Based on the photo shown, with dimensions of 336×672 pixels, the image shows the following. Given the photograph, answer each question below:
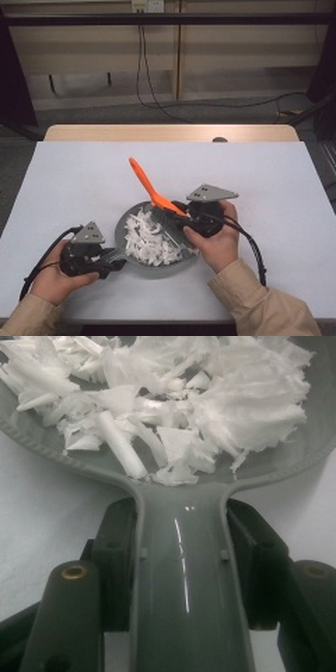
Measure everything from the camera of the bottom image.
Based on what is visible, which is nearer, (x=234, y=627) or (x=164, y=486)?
(x=234, y=627)

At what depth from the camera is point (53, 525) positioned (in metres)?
0.117

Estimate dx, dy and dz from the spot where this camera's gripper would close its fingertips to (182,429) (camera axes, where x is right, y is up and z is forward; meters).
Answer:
(0.003, 0.036, 0.002)

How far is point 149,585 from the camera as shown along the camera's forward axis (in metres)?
0.073

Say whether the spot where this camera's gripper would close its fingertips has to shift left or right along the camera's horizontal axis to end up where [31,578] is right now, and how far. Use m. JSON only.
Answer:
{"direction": "left", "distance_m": 0.052}

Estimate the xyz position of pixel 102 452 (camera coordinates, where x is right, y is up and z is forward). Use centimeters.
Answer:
(-2.3, 1.8, 10.4)

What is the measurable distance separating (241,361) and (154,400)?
1.85 inches

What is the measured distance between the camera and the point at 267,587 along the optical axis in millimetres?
73

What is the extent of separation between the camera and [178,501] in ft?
0.294

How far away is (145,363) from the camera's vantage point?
0.131 meters

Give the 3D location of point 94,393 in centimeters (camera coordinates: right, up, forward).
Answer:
(-2.8, 4.2, 11.5)

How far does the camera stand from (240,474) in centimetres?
10.9

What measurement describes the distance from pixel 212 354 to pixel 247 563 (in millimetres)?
105

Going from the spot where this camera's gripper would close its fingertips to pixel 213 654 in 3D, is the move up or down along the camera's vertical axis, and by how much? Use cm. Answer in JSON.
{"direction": "down", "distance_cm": 2.5}

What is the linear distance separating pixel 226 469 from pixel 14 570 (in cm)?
8.4

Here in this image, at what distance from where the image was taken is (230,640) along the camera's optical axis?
67 mm

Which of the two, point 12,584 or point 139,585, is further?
point 12,584

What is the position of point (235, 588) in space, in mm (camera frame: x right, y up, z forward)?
(16, -20, 73)

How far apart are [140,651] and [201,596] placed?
0.71 inches

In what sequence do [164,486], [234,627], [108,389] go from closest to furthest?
[234,627] → [164,486] → [108,389]

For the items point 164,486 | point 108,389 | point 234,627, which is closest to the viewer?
point 234,627

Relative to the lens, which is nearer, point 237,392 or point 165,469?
point 165,469

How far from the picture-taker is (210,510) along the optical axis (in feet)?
0.289

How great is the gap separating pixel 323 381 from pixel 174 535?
0.364 feet

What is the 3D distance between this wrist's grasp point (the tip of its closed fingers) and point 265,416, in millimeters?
53

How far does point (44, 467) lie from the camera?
0.128 meters

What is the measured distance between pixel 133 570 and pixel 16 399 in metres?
0.082
